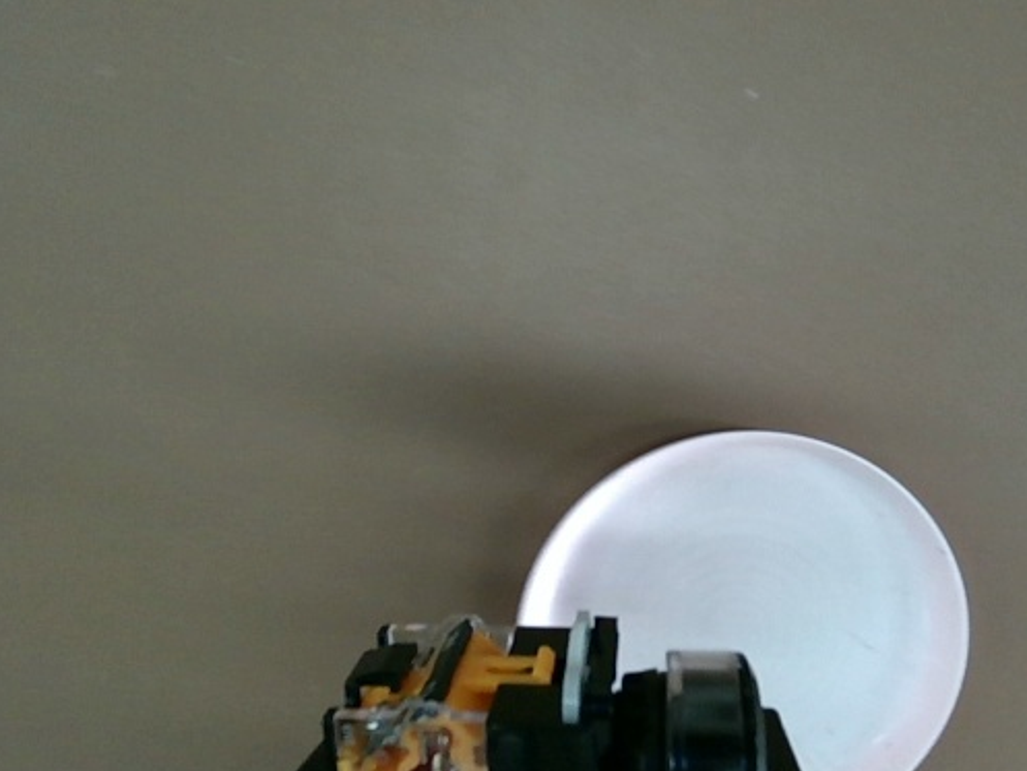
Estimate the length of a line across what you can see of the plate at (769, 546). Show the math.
Real span ≈ 17.8 cm
Opposite edges: (596, 486), (957, 692)
Apparent span = √((957 − 596)² + (692 − 486)²) = 416 px
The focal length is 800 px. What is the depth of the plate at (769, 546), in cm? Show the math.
Distance from the camera = focal length × real span / apparent span = 800 × 17.8 / 416 = 34.2 cm
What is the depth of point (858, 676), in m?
0.347
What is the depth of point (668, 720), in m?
0.132
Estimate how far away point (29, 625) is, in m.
0.337
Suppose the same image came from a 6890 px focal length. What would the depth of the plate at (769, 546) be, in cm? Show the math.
Distance from the camera = focal length × real span / apparent span = 6890 × 17.8 / 416 = 294.8 cm
